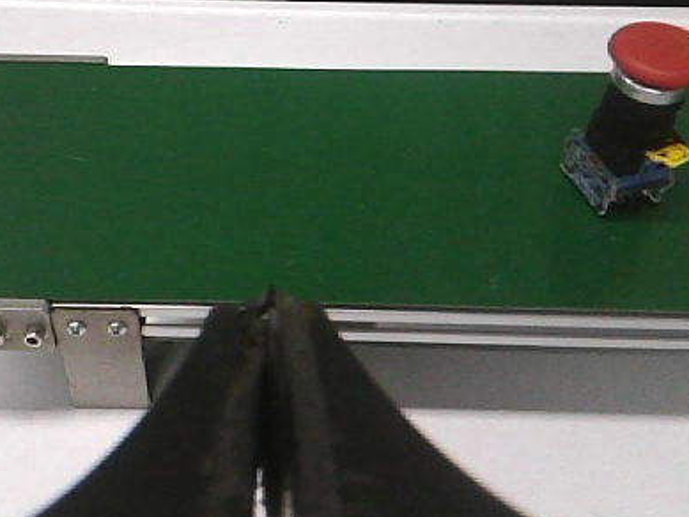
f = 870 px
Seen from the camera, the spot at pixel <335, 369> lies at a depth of 9.8 centimeters.
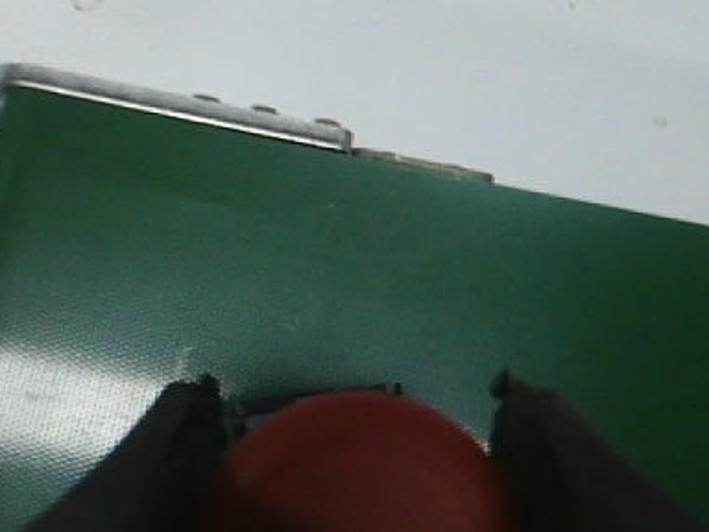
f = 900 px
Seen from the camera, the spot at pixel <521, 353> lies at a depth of 19.5 centimeters.
